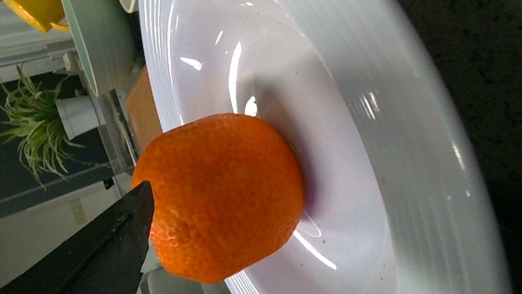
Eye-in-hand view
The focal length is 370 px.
The gripper should back off from the orange near (223,173); which way should it move sideways?
Right.

Moving 70 millimeters along the pointing direction, do the gripper's fingertips undershoot the orange near (223,173)?
No.

Which vertical direction, in this photo, should the gripper move to close the distance between itself and the plate near (270,20)?
Up.

Where the plate near (270,20) currently is, that's where the orange near (223,173) should go; what's the move in the camera's left/right, up/down and forward/back directions? No need to be exact.
Right 18 millimeters, up 58 millimeters and back 2 millimeters.

